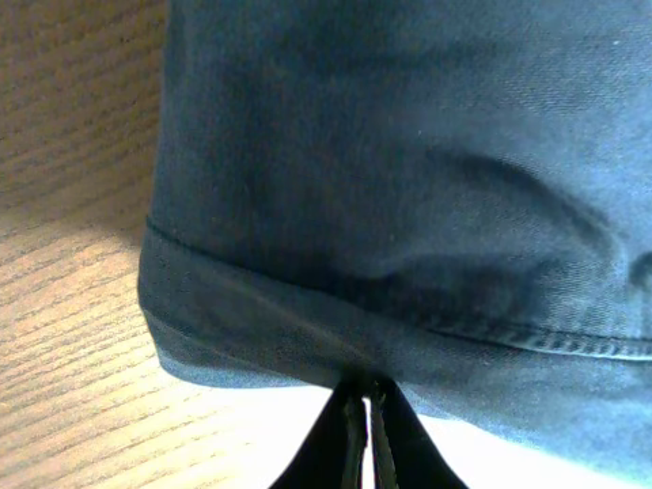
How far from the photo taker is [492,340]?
135mm

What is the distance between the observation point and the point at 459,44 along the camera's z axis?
0.100 meters

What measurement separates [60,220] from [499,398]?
0.449ft

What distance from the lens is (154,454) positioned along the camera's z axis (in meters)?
0.142

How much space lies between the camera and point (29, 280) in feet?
0.375

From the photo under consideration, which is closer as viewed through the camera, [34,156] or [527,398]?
[34,156]

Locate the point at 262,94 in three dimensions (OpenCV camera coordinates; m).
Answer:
(-0.014, -0.034, 0.101)

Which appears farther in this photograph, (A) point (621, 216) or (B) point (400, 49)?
(A) point (621, 216)

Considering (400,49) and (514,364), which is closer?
(400,49)

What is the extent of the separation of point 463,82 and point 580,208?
55 millimetres

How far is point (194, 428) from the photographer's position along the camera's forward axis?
140 millimetres

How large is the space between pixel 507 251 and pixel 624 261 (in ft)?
0.139

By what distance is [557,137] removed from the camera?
0.114 metres

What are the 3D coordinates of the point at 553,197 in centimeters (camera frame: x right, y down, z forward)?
(6.6, -1.4, 12.1)

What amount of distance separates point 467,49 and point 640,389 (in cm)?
13.9

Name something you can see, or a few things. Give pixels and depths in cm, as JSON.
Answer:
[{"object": "shorts", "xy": [474, 178], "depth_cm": 11.5}]

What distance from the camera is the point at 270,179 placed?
0.360ft

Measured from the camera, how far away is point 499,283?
0.131m
